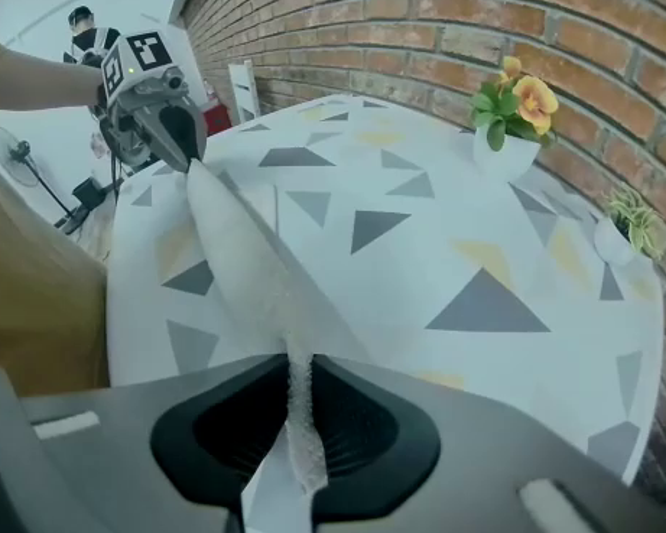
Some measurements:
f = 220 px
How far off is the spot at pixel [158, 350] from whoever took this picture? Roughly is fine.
143 millimeters
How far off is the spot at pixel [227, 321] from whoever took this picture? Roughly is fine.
160 millimeters
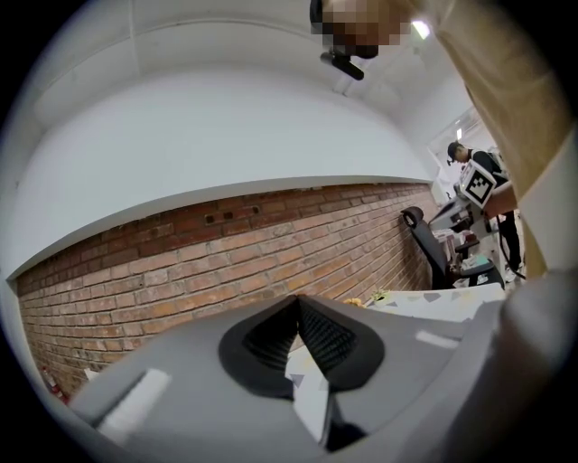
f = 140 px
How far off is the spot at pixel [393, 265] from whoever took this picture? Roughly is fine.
781 millimeters
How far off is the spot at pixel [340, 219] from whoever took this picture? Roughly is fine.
729 millimeters
